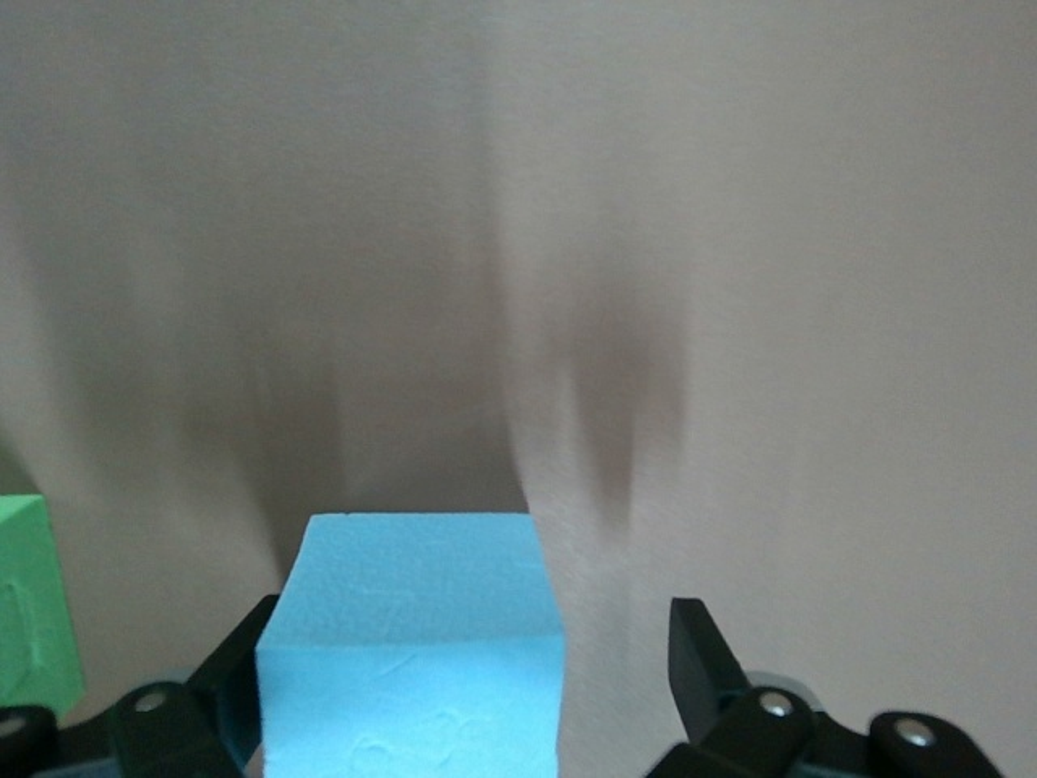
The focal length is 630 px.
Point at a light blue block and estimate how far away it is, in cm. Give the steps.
Location: (412, 649)
Edge pixels: (258, 645), (563, 645)
Apparent size = 563 − 258 = 305 px
Physical size ≈ 5.5 cm
Distance from the camera = focal length × physical size ÷ apparent size = 630 × 5.5 ÷ 305 = 11.4 cm
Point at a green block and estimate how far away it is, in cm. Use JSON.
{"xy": [41, 673], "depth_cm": 15.6}
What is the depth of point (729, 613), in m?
0.190
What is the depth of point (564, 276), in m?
0.161
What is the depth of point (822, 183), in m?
0.162
